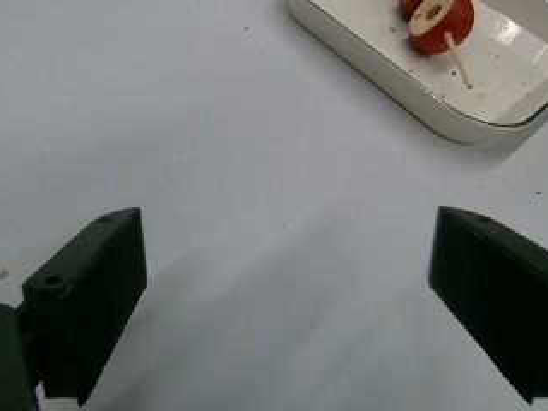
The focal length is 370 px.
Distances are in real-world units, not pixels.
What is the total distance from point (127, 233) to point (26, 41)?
0.14 meters

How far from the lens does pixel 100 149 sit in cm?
13.7

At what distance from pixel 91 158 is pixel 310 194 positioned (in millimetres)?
84

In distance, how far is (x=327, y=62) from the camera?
0.19 m

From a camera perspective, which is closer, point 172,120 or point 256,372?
point 256,372

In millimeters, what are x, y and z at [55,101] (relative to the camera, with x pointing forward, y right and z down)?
(145, -89, -42)

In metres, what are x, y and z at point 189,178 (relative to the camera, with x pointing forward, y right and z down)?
(0.138, -0.032, -0.010)

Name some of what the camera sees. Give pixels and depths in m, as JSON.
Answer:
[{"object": "tray floor", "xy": [521, 77], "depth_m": 0.218}]

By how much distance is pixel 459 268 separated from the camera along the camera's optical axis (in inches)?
3.45

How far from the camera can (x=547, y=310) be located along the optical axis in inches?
2.57

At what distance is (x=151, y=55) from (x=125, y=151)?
5.9 centimetres

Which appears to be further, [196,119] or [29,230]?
[196,119]

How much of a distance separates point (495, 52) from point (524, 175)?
93mm

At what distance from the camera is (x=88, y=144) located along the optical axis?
137 mm

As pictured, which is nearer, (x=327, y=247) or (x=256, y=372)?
(x=256, y=372)

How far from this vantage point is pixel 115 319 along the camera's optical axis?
7.3 centimetres

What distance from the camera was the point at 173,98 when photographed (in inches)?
6.24

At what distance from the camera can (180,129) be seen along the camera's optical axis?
15.0 centimetres
